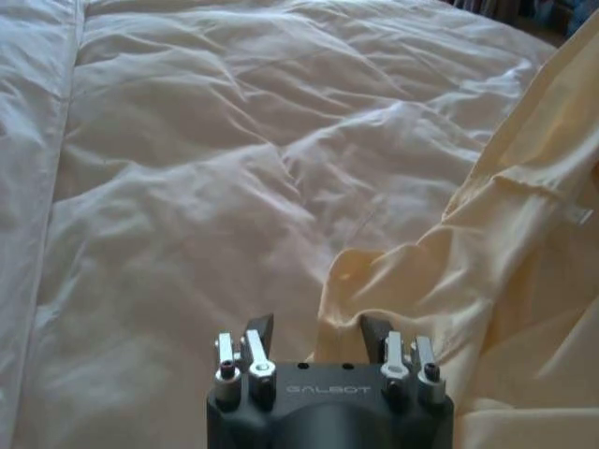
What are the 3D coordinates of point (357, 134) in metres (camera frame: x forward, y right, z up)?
(0.455, 0.081, 0.106)

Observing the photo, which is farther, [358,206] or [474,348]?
[358,206]

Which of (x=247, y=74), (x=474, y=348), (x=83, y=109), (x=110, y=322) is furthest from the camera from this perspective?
(x=247, y=74)

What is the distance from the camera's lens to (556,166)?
306mm

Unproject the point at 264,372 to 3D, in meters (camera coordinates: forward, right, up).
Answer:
(0.122, -0.016, -0.044)

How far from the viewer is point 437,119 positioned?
19.29 inches

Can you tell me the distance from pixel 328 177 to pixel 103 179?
0.916ft

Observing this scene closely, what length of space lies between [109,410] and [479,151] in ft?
1.620

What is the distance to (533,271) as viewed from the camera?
10.57 inches

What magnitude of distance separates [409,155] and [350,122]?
0.104m

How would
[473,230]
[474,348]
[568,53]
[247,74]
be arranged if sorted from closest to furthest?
[474,348] < [473,230] < [568,53] < [247,74]

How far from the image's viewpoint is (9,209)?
11.46 inches

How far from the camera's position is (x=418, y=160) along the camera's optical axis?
41.7cm

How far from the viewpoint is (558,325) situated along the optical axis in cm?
24.4

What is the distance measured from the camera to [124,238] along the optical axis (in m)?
0.296

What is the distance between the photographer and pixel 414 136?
1.470ft

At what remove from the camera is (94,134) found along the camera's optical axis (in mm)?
414

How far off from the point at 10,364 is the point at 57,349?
27 millimetres

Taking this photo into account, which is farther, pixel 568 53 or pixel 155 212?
pixel 568 53

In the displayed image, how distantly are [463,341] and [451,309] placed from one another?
0.088 ft

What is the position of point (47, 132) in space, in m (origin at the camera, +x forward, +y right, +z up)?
(0.381, -0.324, 0.091)

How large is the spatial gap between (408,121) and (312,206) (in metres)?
0.215

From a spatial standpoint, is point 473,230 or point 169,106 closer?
point 473,230
